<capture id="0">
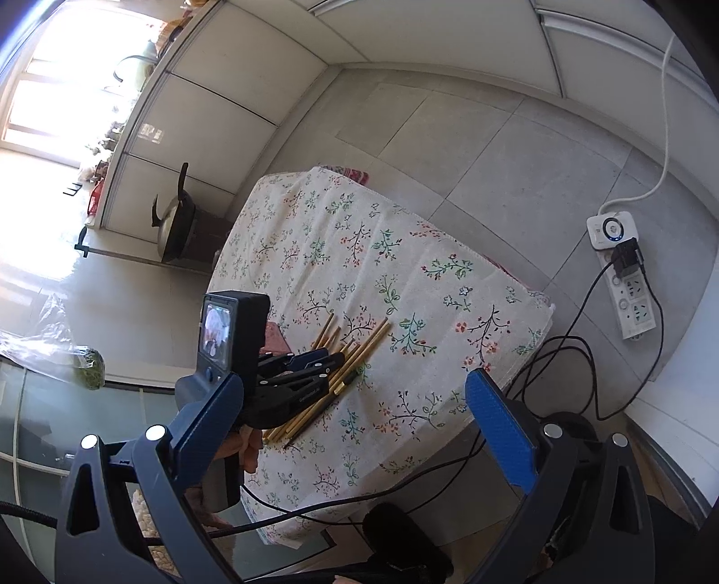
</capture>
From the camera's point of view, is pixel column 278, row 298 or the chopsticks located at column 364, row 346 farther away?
Pixel column 278, row 298.

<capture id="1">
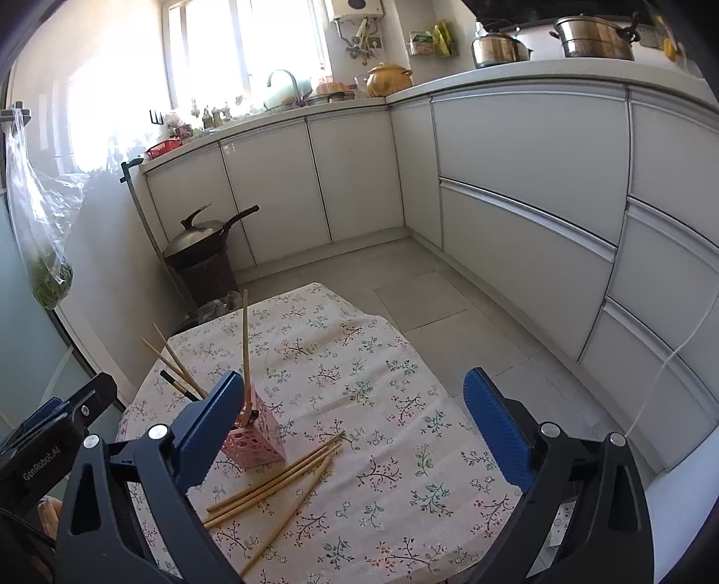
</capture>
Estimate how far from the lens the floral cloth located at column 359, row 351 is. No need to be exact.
50 centimetres.

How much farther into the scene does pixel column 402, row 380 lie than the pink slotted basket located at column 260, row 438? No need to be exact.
13 centimetres.

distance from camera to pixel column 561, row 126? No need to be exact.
38 centimetres.

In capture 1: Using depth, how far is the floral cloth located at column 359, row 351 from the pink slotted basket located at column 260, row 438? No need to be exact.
25 centimetres.

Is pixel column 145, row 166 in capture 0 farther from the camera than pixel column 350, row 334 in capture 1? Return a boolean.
True

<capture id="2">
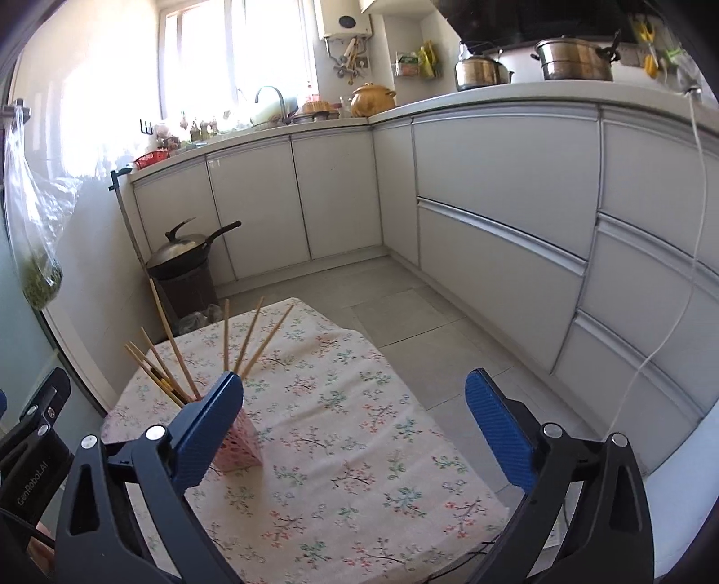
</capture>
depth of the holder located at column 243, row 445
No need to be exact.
31 centimetres.

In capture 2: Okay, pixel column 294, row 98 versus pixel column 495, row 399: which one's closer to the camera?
Pixel column 495, row 399.

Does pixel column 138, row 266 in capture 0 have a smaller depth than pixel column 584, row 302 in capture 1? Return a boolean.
False

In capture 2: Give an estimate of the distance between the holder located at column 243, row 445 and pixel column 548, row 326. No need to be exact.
71 centimetres.

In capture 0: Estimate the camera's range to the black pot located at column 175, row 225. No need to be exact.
92 centimetres.

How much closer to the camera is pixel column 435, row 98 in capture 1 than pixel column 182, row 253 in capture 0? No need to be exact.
26 centimetres.

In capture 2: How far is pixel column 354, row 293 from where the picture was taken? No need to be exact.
128 centimetres.

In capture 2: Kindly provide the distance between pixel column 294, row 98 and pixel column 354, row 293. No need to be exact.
132 centimetres.

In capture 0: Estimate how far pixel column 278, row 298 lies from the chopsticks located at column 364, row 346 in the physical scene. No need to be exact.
21 centimetres.

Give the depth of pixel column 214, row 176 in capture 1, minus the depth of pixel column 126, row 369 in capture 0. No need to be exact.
53 centimetres.

